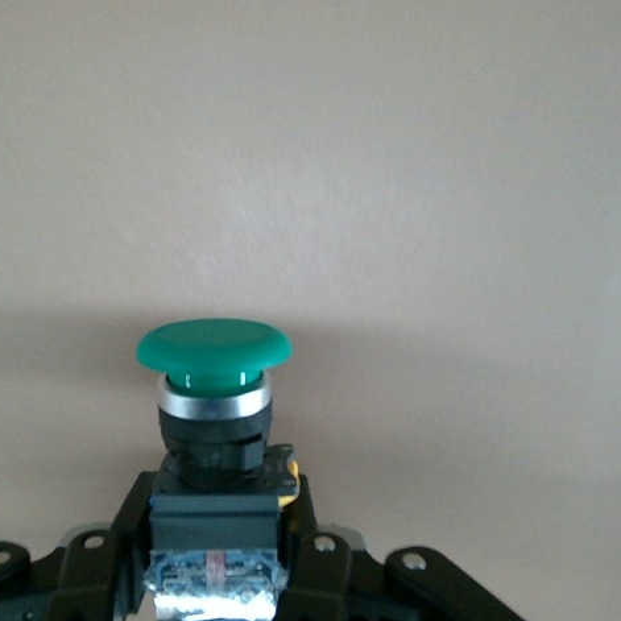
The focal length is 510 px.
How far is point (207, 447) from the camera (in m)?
0.13
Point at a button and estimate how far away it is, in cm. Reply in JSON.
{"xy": [212, 348], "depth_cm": 13.3}
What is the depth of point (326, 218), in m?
0.23
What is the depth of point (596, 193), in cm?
22.7
